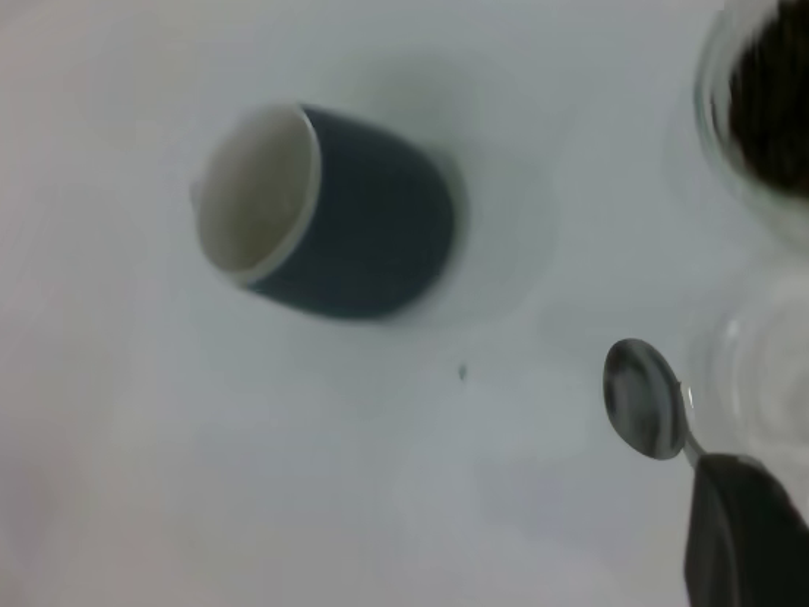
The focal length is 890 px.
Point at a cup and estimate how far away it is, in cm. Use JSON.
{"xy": [324, 215], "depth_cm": 33.6}
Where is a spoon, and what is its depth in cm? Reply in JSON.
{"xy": [642, 398], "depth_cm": 19.9}
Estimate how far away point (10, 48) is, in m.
0.76
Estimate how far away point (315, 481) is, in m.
0.43
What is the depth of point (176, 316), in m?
0.53
